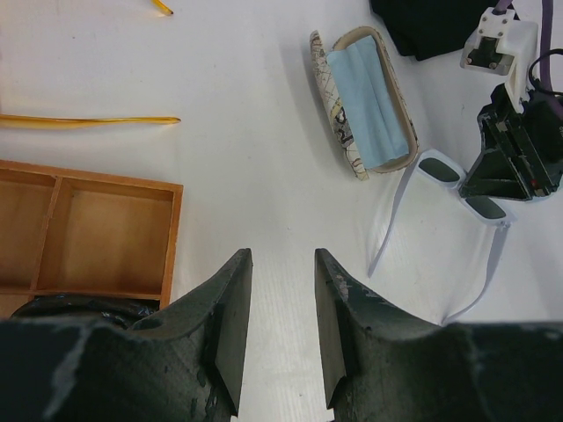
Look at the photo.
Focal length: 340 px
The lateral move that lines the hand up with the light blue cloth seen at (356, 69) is 8.1 centimeters right.
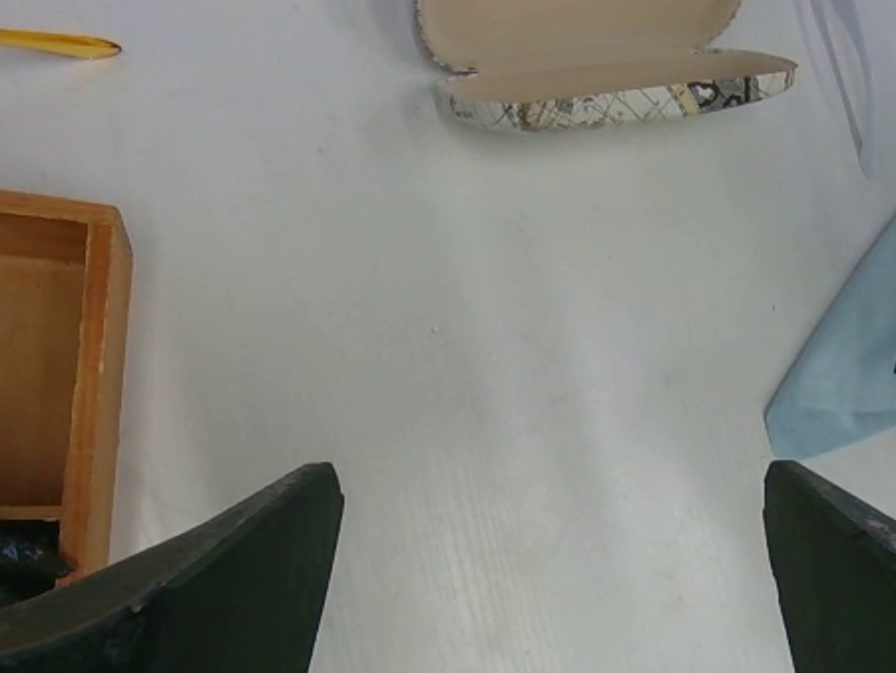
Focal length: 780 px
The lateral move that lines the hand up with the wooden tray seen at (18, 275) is 17.0 centimeters left.
